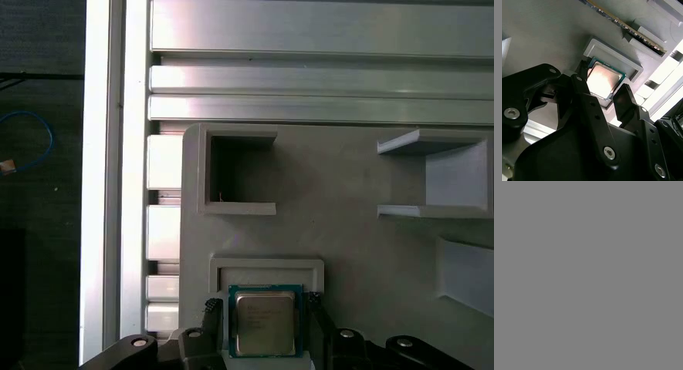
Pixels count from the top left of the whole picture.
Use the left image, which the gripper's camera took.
What's the camera's distance to the cpu located at column 265, row 323? Answer in millimeters. Digits only.
151
Does pixel column 80, row 56 appear closer to the camera than pixel column 441, row 248 in this picture? (yes/no)
No.
Please tell me the depth of pixel column 97, row 54 as seen from the camera. Answer in millimeters. Digits only.
174
What's the depth to pixel column 108, row 294? Answer in millimeters. Digits only.
173
Which would the camera see as farther away: pixel column 160, row 244 or pixel column 77, row 167?
pixel column 77, row 167
Depth to pixel column 266, row 83, please. Answer in millimeters. Digits only.
176
How much is the distance from the cpu located at column 265, row 323 to pixel column 266, row 83? Answer in millimeters. Digits only.
130
